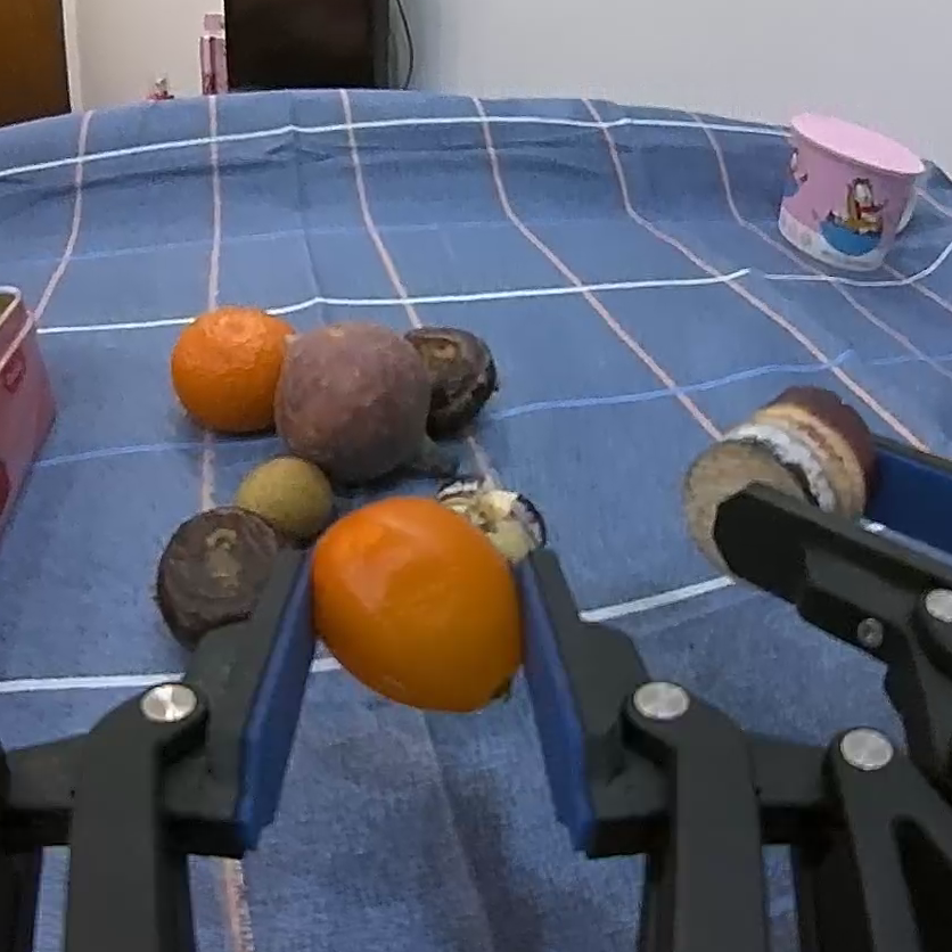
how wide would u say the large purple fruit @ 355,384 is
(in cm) 4.4 centimetres
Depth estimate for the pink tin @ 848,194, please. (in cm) 37.5 centimetres
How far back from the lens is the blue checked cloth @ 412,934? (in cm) 10.4 centimetres
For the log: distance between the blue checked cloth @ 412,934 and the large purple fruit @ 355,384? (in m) 0.136 metres
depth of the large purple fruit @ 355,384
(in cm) 18.8 centimetres
